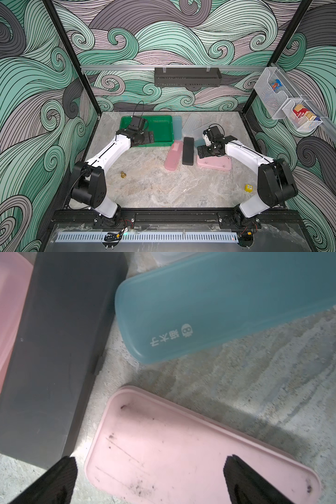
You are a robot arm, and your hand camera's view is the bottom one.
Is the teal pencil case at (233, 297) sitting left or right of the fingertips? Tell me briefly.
Right.

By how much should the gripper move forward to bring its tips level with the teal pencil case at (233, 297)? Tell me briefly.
Around 0.094 m to go.

